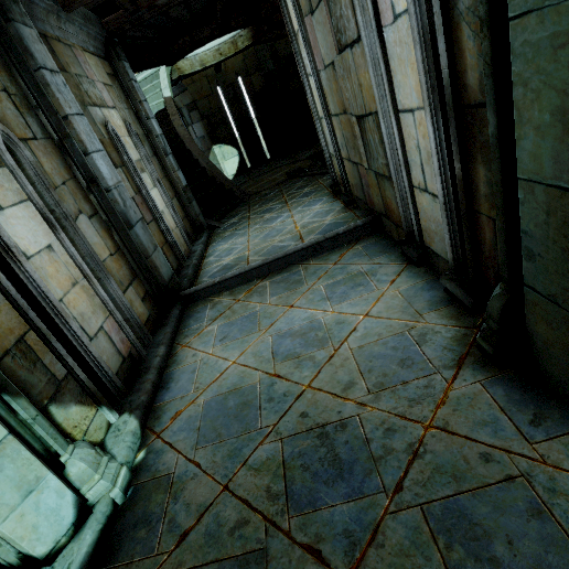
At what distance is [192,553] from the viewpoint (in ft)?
6.18

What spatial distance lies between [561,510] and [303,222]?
17.9 feet

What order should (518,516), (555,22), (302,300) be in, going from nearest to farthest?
1. (555,22)
2. (518,516)
3. (302,300)

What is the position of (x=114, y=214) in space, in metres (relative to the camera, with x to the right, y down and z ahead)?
(-2.14, -0.87, 4.38)

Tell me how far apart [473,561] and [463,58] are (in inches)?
95.7

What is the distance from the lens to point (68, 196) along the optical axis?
370 centimetres

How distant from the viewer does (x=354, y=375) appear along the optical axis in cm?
267

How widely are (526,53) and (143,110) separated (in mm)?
7375

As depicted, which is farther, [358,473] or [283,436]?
[283,436]

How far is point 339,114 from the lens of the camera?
198 inches

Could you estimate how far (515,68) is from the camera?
4.93 feet

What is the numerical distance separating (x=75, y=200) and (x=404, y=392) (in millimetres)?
3771

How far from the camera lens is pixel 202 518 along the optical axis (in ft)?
6.72

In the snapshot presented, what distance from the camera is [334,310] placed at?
11.7 ft

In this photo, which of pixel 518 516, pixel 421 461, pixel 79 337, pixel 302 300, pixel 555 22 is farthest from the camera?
pixel 302 300

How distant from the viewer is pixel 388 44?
2.81 meters

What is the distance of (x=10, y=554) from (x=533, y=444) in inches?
116

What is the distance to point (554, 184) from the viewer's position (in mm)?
1511

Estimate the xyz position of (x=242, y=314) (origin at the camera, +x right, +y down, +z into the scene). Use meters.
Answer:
(-0.52, 0.37, 4.21)

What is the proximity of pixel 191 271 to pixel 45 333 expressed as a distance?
343cm

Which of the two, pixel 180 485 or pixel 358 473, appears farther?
pixel 180 485

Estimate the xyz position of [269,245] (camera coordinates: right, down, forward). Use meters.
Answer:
(-0.27, -0.66, 6.09)
